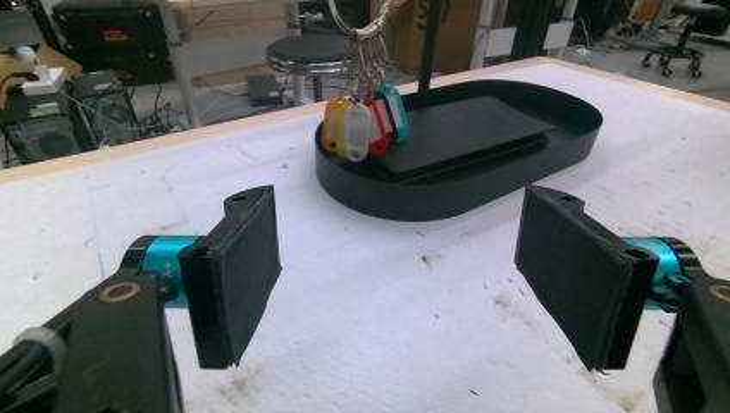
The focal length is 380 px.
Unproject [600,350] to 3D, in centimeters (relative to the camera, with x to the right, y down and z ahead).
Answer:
(4.7, 2.9, 7.4)

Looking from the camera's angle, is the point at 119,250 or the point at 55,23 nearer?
the point at 119,250

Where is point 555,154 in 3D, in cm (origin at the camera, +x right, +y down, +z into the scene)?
(15.6, -4.3, 30.6)

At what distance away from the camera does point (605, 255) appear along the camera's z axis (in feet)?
0.238

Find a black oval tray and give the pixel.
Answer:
(570, 140)

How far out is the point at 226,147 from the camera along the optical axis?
35.9 cm

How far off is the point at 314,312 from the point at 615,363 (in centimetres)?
15.2

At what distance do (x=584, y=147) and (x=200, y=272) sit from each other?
35.2 cm

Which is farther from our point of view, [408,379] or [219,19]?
[219,19]

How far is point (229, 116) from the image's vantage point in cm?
197.7

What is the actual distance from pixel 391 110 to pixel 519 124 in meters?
0.141

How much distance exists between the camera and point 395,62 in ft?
9.100

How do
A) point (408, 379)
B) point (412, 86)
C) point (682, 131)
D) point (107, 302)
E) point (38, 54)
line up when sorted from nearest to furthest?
point (107, 302)
point (408, 379)
point (682, 131)
point (412, 86)
point (38, 54)

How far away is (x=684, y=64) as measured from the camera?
292.5 centimetres

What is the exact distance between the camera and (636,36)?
3.433 metres

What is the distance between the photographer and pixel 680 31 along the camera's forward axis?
10.237ft

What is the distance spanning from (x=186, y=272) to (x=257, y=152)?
0.974ft

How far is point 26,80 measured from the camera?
1253mm
